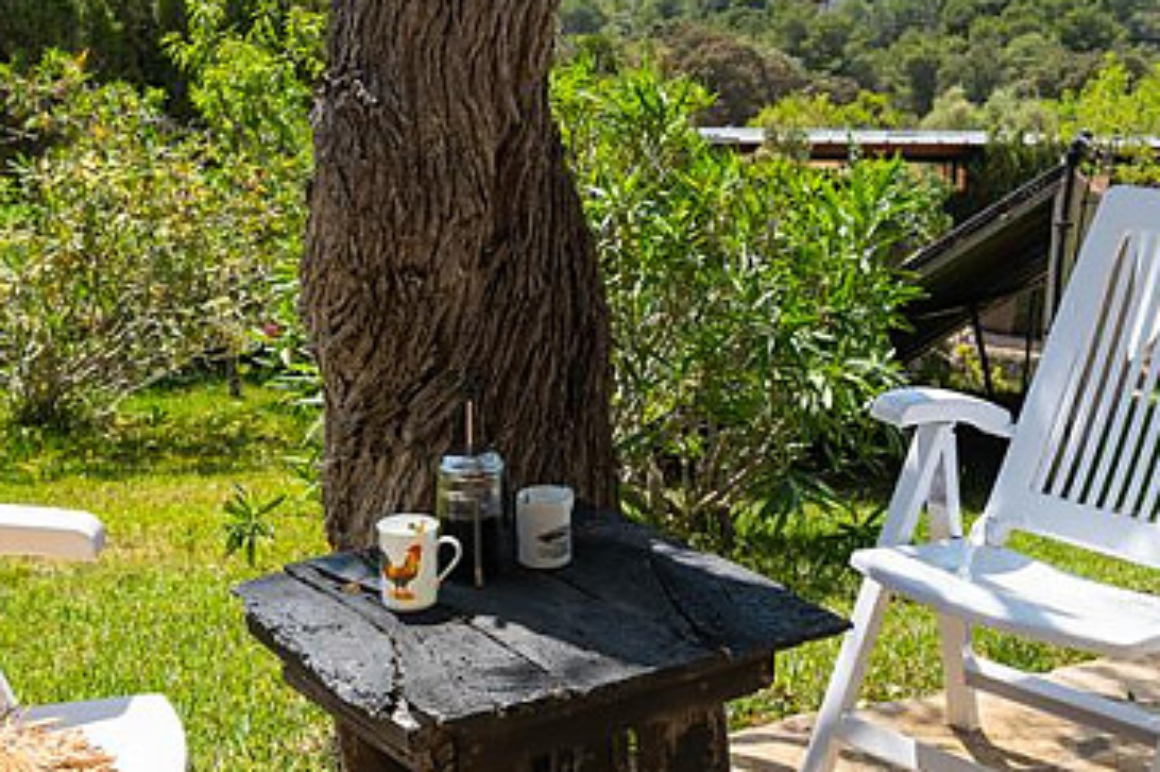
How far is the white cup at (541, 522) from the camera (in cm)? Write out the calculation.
Edges: (544, 484), (544, 571)
Real size ≈ 15.1 cm
Size in pixels = 571 - 484 = 87 px
Focal length ≈ 1570 px
Distance from the camera = focal length · real size / size in pixels = 1570 · 15.1 / 87 = 272.5 cm
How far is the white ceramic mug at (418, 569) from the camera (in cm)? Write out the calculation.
Edges: (418, 514), (418, 613)
Real size ≈ 15.9 cm
Size in pixels = 613 - 514 = 99 px
Distance from the camera = focal length · real size / size in pixels = 1570 · 15.9 / 99 = 252.2 cm
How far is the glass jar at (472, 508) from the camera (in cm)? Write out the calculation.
Edges: (468, 451), (475, 586)
Real size ≈ 23.0 cm
Size in pixels = √((475 - 468)² + (586 - 451)²) = 135 px
Distance from the camera = focal length · real size / size in pixels = 1570 · 23.0 / 135 = 267.5 cm
